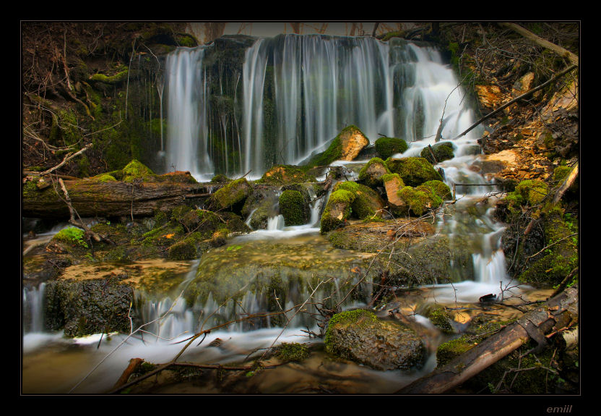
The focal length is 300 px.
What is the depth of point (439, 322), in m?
3.385
